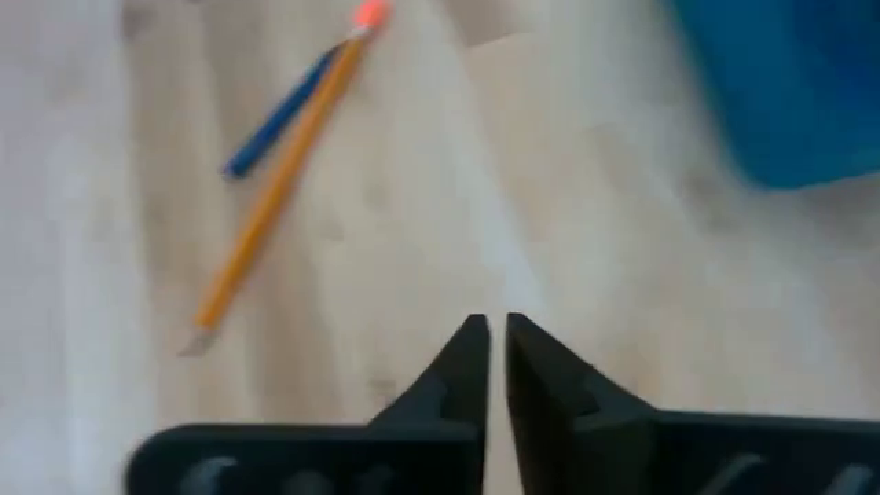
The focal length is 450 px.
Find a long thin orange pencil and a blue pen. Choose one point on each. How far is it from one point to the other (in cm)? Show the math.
Long thin orange pencil: at (307, 138), depth ≈ 21.8 cm
Blue pen: at (264, 138), depth ≈ 22.0 cm
Offset in the image plane ≈ 2.2 cm
Depth offset = 22.0 - 21.8 = 0.2 cm
Total distance = sqrt(offset in the image plane^2 + depth offset^2) = sqrt(2.2^2 + 0.2^2) = 2.2 cm
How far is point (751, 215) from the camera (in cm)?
18.7
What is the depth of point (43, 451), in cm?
19.8
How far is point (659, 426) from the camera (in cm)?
3.8
